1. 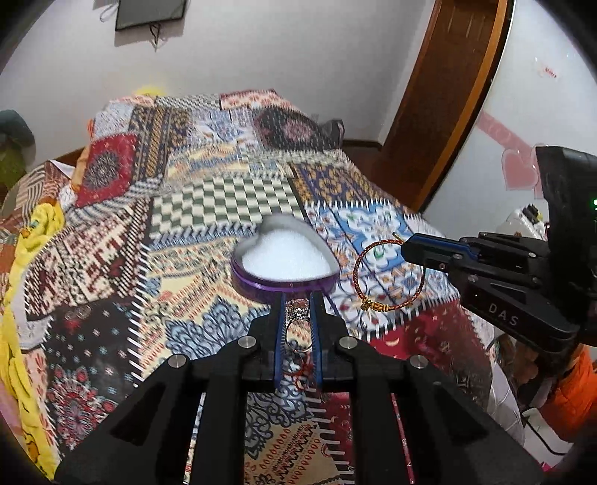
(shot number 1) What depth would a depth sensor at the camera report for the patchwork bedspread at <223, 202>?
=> 11.4 inches
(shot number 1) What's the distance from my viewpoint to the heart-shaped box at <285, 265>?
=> 8.4 inches
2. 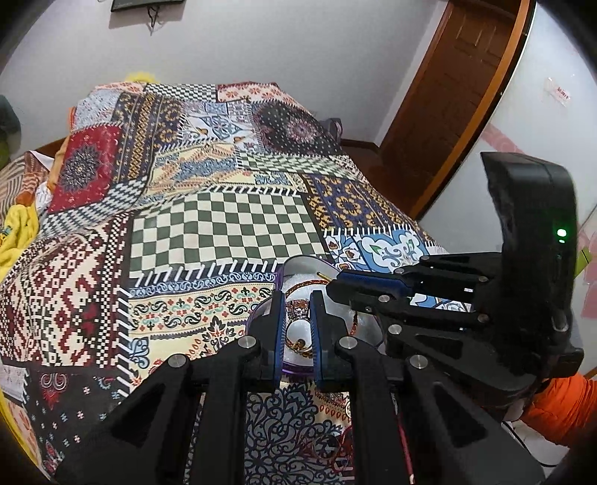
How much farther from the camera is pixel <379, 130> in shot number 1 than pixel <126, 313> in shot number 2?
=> 75.0 inches
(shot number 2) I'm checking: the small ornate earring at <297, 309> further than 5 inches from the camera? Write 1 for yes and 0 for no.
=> 1
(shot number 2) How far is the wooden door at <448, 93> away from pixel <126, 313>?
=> 84.7 inches
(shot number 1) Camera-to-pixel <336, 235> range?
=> 11.7 inches
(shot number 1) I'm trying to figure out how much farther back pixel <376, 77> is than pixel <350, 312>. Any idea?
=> 51.9 inches
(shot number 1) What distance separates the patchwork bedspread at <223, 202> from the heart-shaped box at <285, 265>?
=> 5.4 inches
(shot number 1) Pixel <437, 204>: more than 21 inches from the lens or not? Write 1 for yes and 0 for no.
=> 1
